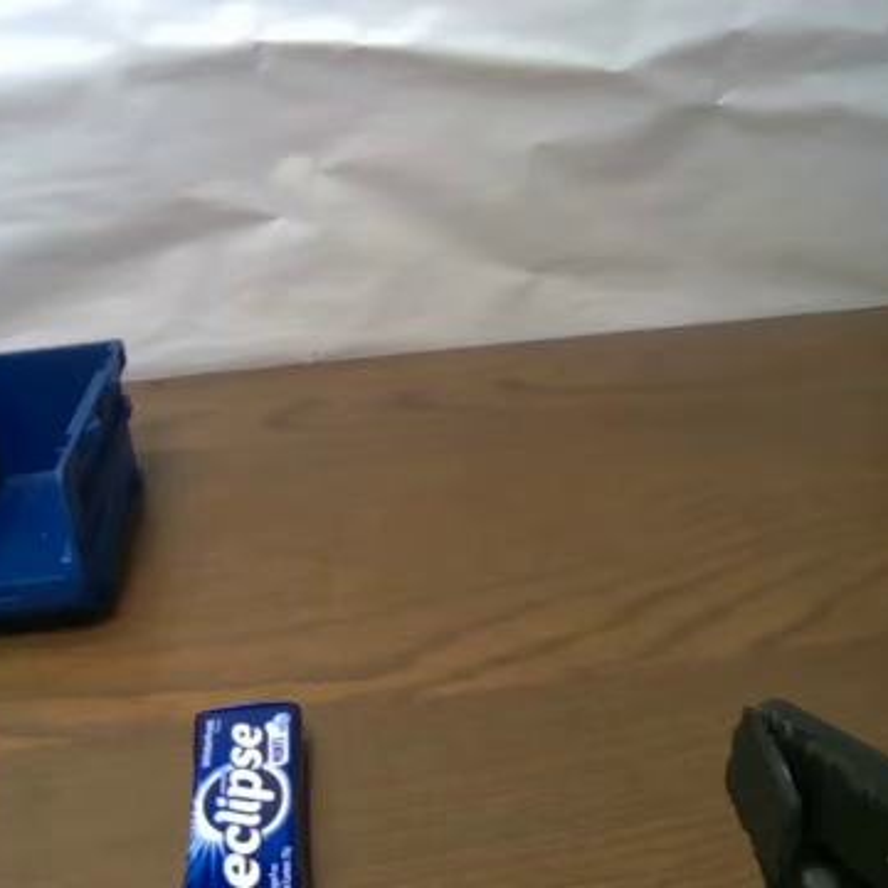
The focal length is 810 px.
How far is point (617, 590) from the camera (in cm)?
37.9
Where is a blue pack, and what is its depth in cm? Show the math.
Location: (250, 775)
Endpoints: (193, 795), (304, 795)
Apparent span = 304 - 193 = 111 px
True span ≈ 3.6 cm
Distance = focal length * true span / apparent span = 810 * 3.6 / 111 = 26.3 cm
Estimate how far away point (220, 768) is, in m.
0.271
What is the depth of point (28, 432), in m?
0.486
